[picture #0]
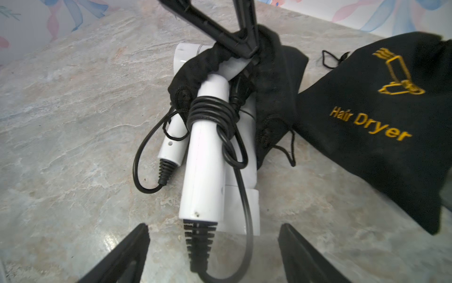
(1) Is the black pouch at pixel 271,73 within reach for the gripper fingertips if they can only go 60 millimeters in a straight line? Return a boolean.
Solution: False
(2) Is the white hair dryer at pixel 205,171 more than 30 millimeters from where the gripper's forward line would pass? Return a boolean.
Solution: False
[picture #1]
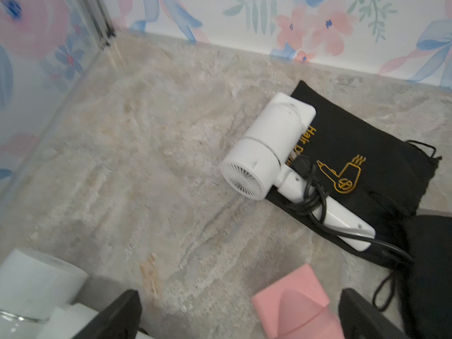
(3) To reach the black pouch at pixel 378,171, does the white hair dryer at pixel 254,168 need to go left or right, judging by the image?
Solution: right
